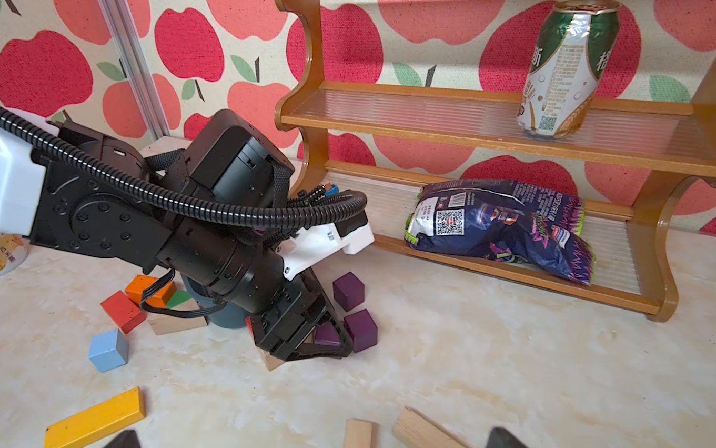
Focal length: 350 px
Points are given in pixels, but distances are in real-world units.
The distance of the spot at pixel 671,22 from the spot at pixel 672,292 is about 30.5 centimetres.
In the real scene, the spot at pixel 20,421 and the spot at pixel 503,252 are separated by 59.3 centimetres, point to point.
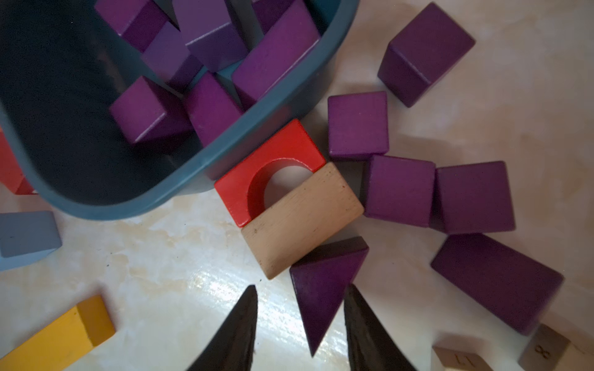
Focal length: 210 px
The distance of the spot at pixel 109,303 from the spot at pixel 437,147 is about 24.5 centimetres.
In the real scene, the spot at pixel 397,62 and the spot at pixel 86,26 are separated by 22.9 centimetres, point to point.
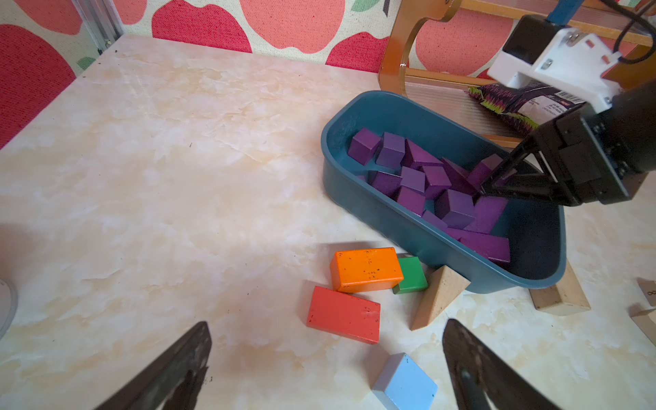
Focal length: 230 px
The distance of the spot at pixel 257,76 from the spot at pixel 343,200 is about 28.2 centimetres.
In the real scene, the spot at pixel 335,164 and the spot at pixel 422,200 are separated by 10.9 centimetres, point to point.
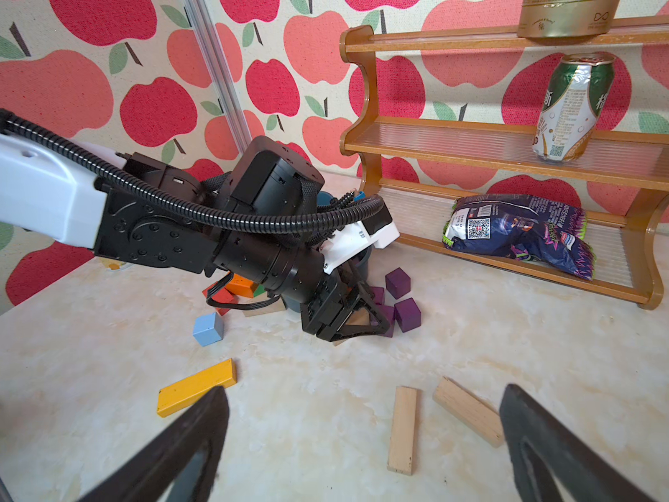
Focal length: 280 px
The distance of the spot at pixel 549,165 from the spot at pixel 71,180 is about 48.9 centimetres.
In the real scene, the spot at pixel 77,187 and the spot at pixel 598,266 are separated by 62.7 centimetres, point to point.
